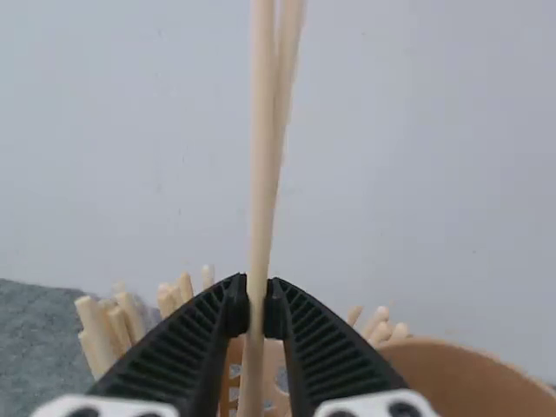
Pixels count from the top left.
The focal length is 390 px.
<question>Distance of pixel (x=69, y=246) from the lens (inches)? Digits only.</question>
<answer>17.0</answer>
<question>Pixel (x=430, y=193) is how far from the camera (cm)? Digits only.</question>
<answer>34.0</answer>
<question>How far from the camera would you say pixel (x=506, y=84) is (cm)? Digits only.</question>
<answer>29.8</answer>
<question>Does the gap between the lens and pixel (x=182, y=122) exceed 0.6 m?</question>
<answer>no</answer>
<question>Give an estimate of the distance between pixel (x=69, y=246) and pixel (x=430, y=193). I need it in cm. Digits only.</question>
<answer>37.8</answer>
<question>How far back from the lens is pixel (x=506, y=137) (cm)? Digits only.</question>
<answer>31.2</answer>
